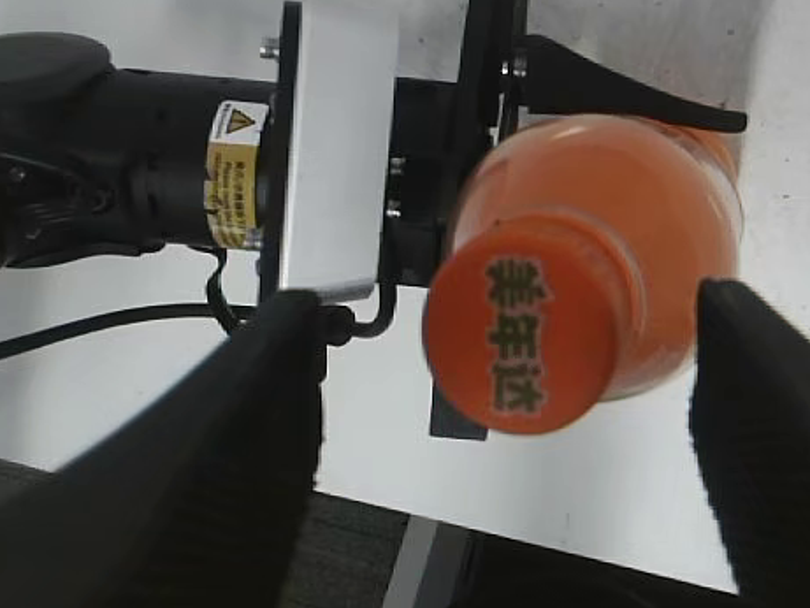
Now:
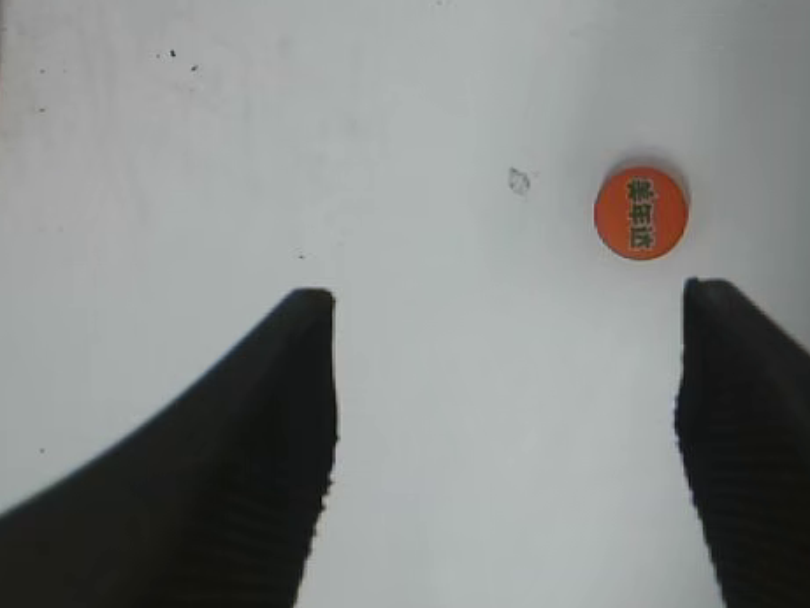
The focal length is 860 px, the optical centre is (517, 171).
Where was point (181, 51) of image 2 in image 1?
out of view
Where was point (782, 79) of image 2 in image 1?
out of view
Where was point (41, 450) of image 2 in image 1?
hidden
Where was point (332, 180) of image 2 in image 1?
out of view
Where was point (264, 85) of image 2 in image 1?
out of view
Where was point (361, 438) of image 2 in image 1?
out of view
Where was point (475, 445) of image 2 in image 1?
out of view
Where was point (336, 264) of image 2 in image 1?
out of view
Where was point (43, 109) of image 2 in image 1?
[786, 194]
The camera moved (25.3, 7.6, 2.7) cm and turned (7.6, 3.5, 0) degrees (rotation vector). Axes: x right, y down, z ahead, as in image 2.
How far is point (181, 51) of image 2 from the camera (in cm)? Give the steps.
In image 1: out of view, so can't triangulate
Estimated depth ≈ 30.1 cm
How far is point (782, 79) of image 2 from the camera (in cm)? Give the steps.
In image 1: out of view, so can't triangulate
Estimated depth ≈ 26.5 cm
